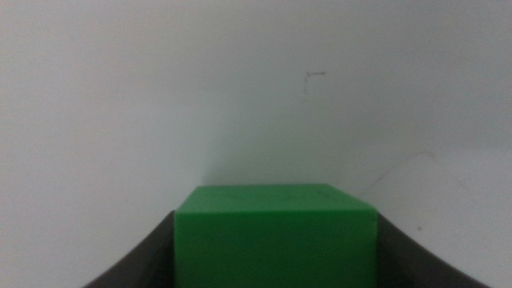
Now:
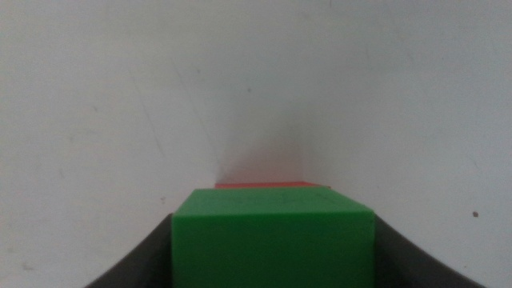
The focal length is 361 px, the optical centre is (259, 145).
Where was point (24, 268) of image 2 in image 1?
out of view
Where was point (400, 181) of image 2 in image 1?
out of view
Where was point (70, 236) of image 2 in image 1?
out of view
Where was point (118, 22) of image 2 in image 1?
out of view
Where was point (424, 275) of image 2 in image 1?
on the gripper
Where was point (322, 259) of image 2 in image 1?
moved
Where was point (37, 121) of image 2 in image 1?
out of view
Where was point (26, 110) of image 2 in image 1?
out of view
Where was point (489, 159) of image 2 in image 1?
out of view
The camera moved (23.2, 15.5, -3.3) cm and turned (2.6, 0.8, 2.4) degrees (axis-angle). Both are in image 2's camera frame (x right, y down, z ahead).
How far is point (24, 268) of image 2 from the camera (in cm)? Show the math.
Same point in image 1: out of view, so can't triangulate
Depth by eye ≈ 18.3 cm
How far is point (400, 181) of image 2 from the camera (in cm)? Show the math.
Same point in image 1: out of view, so can't triangulate
Depth by eye ≈ 20.0 cm
